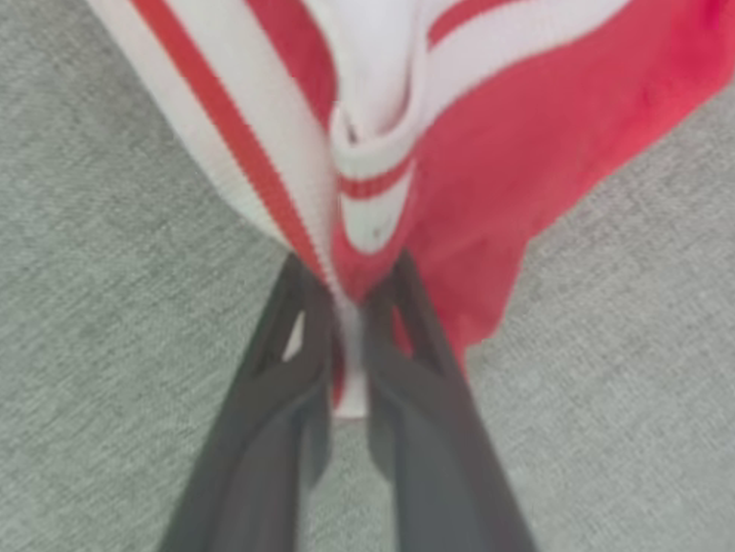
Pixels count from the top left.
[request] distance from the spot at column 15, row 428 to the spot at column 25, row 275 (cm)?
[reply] about 3.2 centimetres
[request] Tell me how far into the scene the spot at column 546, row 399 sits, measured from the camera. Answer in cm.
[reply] about 16.4 centimetres
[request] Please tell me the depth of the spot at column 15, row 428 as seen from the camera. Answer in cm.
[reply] about 14.7 centimetres
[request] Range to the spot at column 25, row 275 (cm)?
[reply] about 13.8 centimetres
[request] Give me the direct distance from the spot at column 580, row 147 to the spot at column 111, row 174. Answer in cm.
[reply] about 8.8 centimetres
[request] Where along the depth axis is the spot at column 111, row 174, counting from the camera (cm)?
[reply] about 13.3 centimetres
